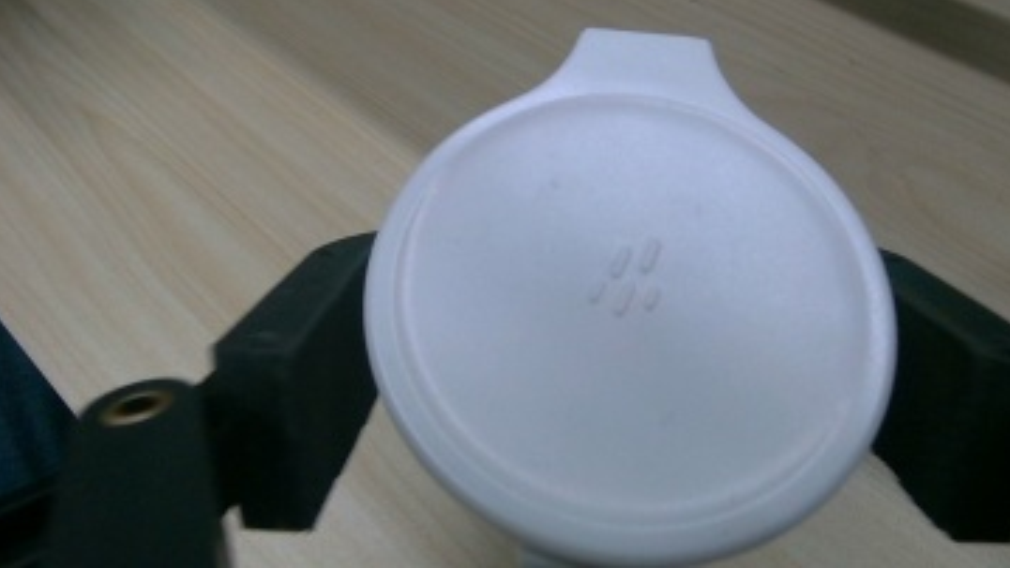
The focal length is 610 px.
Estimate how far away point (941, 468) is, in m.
0.07
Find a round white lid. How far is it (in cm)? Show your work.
Pixel: (631, 330)
Endpoints: (367, 328), (893, 328)
Span in pixels = 893 - 367 = 526 px
Real span ~ 6.4 cm
Depth = focal length * real span / span in pixels = 610 * 6.4 / 526 = 7.4 cm
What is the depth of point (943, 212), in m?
0.29
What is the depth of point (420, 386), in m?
0.07
